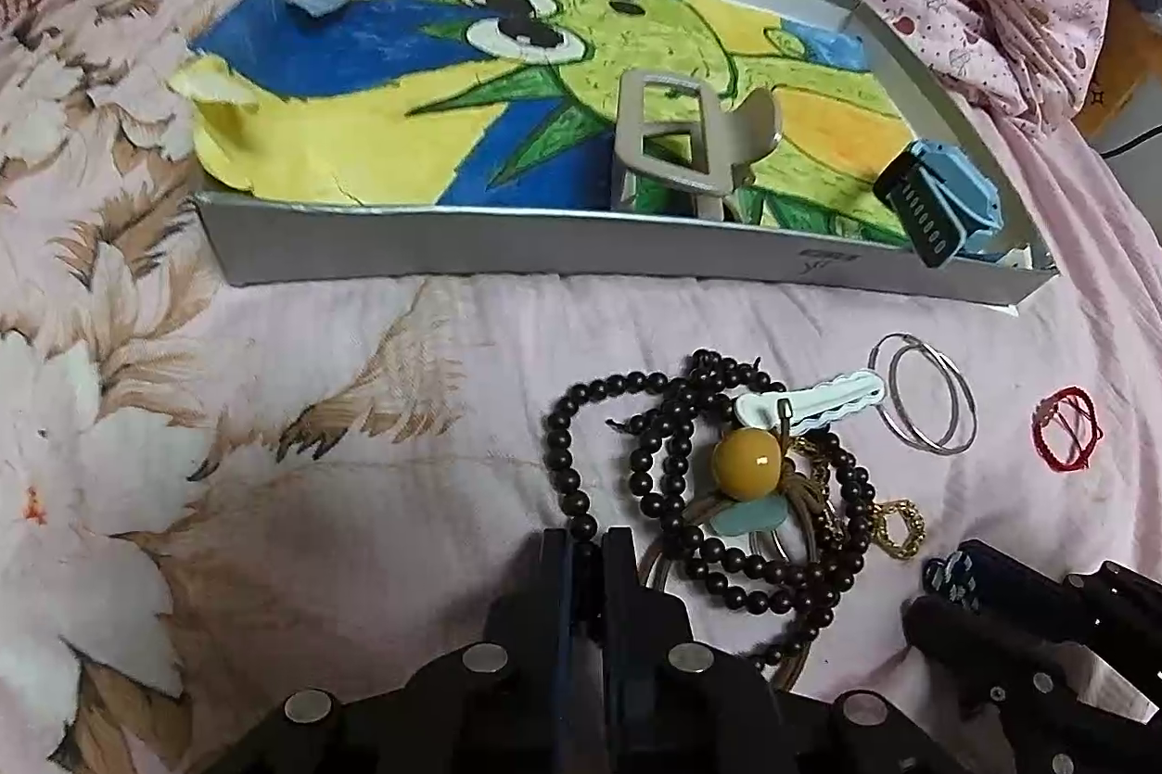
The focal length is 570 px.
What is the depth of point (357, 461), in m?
0.124
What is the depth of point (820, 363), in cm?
17.4
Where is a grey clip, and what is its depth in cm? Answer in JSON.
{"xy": [726, 141], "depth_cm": 16.3}
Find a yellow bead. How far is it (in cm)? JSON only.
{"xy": [747, 460], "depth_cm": 13.2}
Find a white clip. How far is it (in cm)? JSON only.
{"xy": [840, 397], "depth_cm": 15.8}
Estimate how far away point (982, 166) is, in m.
0.240
